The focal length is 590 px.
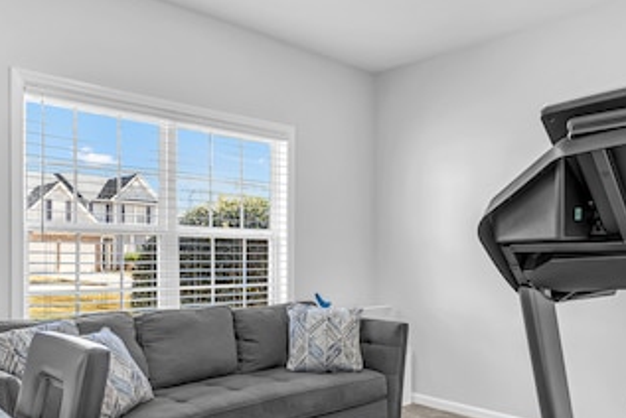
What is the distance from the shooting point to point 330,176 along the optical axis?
4.72 m

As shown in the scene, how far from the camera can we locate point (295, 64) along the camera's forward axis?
4.53m

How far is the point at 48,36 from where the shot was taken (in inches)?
129

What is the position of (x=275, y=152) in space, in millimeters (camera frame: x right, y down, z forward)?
(-278, -408, 4436)

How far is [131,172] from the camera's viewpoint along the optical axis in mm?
3641

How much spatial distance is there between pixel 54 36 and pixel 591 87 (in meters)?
3.18

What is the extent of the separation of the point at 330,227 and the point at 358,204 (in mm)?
390

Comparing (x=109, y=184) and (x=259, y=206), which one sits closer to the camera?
(x=109, y=184)

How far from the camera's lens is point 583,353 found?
3621 mm

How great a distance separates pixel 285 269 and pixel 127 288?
3.94 feet

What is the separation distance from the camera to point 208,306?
372cm

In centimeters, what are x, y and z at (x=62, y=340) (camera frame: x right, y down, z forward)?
(-71, 37, 164)

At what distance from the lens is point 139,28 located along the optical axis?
3658 mm

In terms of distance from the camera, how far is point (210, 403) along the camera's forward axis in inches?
110

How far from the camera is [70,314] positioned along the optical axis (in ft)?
10.9

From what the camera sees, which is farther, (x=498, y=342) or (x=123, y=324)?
(x=498, y=342)

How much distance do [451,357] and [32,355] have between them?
3.28 m

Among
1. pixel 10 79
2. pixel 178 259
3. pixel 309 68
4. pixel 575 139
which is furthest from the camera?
pixel 309 68

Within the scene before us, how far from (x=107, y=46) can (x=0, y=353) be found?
1.87 meters

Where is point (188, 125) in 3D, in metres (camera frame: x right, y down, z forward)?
(-0.81, -0.54, 3.90)

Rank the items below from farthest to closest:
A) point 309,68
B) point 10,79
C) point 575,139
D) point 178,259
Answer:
point 309,68 → point 178,259 → point 10,79 → point 575,139

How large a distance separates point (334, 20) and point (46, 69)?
1.84 m
